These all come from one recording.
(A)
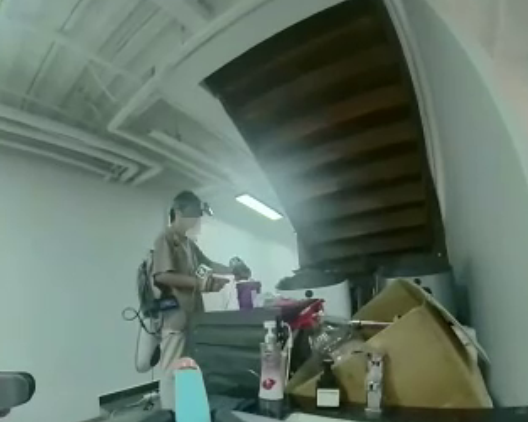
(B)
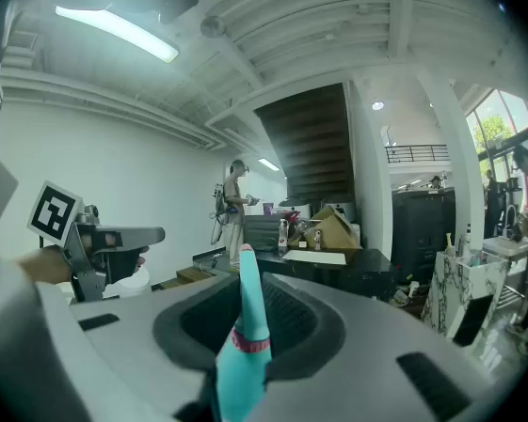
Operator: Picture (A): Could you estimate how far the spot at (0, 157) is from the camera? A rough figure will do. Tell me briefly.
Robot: 1.4 m, roughly.
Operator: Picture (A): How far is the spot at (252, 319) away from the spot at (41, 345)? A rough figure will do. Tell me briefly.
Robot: approx 1.7 m
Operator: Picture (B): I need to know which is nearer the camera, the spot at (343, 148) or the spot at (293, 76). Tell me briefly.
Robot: The spot at (293, 76), I think.
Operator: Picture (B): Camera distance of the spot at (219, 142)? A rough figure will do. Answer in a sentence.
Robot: The depth is 2.4 m.
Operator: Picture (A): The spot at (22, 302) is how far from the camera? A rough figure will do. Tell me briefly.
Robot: 1.2 m or so.
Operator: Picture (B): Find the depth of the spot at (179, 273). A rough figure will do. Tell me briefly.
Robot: Around 1.9 m.
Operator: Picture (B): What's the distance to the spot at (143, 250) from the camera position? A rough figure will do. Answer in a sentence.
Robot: The camera is 0.2 m from the spot at (143, 250).
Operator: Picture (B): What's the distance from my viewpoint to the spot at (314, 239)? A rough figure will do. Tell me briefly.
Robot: 1.2 m, roughly.
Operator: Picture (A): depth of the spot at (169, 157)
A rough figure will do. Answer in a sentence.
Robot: It's 2.5 m away.
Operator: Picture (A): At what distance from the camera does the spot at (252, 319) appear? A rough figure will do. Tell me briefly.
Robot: Estimated at 1.0 m.
